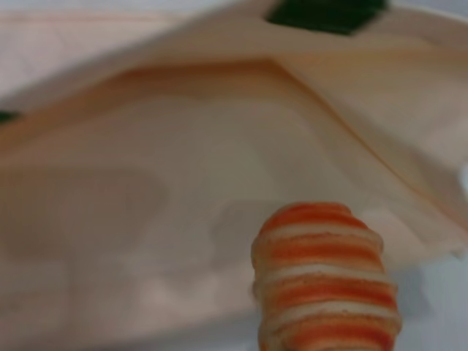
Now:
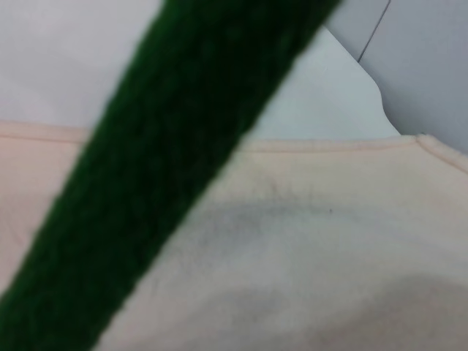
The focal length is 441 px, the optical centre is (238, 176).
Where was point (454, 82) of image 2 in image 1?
out of view
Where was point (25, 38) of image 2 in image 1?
out of view
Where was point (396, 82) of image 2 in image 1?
out of view
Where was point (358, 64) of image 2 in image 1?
out of view
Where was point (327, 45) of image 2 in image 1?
out of view
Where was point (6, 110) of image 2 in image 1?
out of view
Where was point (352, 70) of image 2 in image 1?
out of view
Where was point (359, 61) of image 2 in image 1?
out of view
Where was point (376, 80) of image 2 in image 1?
out of view
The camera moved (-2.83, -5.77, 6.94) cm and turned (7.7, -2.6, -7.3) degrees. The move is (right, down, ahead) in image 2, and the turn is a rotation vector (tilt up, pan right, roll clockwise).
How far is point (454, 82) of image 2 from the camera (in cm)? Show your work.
Match in image 1: out of view, so can't triangulate
Depth by eye ≈ 40.8 cm
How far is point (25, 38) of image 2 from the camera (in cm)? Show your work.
Match in image 1: out of view, so can't triangulate
Depth by eye ≈ 37.3 cm
